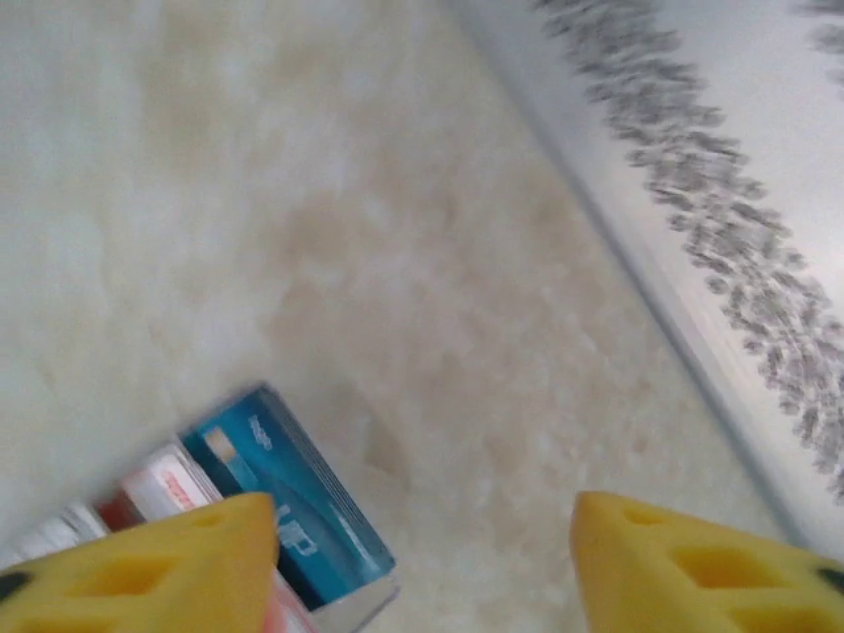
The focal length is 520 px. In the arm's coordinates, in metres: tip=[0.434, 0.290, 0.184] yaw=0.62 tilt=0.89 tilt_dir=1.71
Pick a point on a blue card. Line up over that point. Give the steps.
Blue card: pixel (298, 509)
Spot straight below the gripper: (235, 499)
Offset right in the picture ≈ 0.012 m
Offset up in the picture ≈ -0.002 m
Picture right, in the arm's axes = (cos(yaw), sin(yaw)) = (cos(0.62), sin(0.62)) = (0.814, 0.581)
Picture up, in the arm's axes = (-sin(yaw), cos(yaw)) = (-0.581, 0.814)
Move = offset right × picture right + offset up × picture up = 0.012 × (0.814, 0.581) + (-0.002) × (-0.581, 0.814) = (0.011, 0.005) m
Target = tip + move = (0.434, 0.290) + (0.011, 0.005) = (0.445, 0.295) m
Length of the move = √(0.011² + 0.005²) = 0.012 m
Lined up already (within 0.02 m)? 0.012 < 0.02, so yes
